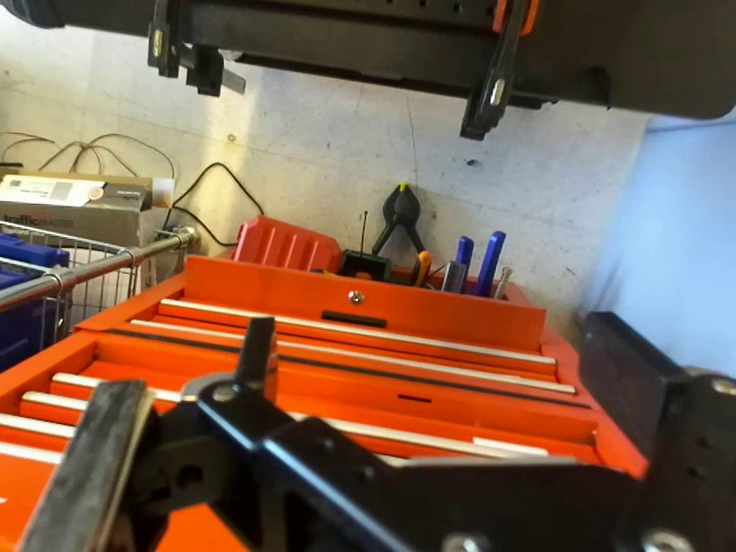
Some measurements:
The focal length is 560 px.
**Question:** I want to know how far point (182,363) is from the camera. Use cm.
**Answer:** 61.7 centimeters.

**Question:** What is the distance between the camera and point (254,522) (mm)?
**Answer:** 107 millimeters.

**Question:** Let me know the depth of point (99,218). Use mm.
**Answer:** 1133 millimeters.

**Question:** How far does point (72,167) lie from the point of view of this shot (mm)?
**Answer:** 1335 millimeters.

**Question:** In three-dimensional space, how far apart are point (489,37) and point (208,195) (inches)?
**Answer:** 38.2 inches.

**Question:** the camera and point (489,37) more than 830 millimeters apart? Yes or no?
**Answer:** No.

